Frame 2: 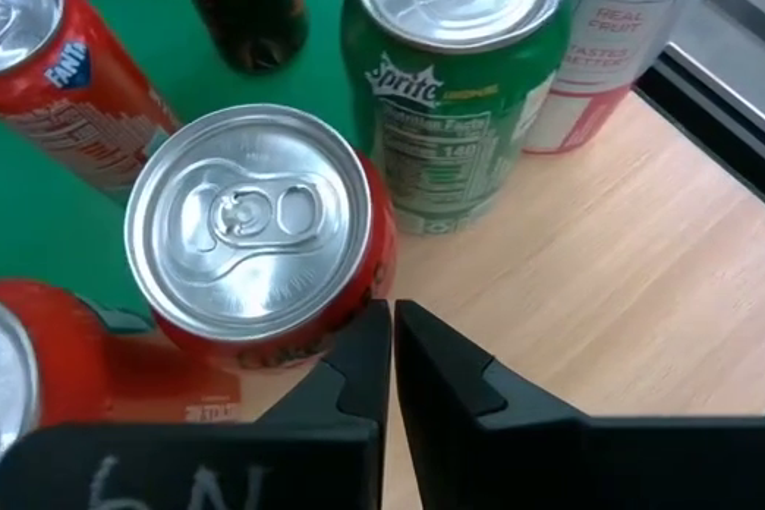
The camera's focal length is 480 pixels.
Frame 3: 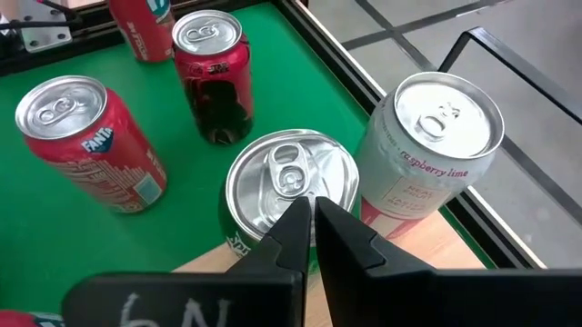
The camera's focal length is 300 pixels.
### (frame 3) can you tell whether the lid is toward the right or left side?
right

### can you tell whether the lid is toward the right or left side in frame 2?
left

